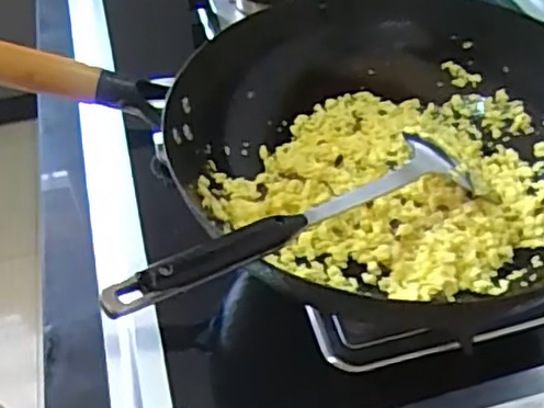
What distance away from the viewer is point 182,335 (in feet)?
2.351

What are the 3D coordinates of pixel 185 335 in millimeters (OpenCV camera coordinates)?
(-89, 135, 717)

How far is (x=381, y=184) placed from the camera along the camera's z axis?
1.535 feet

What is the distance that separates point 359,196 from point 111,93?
19.5cm

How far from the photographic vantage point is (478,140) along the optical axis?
601 millimetres

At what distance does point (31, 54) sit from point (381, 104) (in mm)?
308

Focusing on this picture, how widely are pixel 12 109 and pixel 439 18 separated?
140.6 cm

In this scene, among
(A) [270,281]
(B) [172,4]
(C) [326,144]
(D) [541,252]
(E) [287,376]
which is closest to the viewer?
(A) [270,281]

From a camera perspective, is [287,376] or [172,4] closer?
[287,376]

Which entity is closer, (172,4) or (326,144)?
(326,144)

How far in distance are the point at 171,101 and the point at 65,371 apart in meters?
0.229

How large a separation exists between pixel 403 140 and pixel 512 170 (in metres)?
0.098

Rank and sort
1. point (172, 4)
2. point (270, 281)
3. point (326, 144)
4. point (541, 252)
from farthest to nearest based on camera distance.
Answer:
point (172, 4) → point (326, 144) → point (541, 252) → point (270, 281)

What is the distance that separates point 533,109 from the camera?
1.887 ft

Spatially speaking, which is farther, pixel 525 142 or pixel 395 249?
pixel 525 142

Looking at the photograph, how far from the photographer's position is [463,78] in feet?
2.027

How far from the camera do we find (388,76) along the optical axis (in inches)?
24.38

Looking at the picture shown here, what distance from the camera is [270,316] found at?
0.690 m

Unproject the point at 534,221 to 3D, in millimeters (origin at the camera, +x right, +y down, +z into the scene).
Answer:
(198, 13, 514)

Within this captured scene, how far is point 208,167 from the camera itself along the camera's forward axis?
52.9cm

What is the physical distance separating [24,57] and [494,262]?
14.59 inches

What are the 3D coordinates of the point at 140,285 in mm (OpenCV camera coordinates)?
(-65, 40, 341)

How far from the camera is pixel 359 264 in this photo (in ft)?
1.689
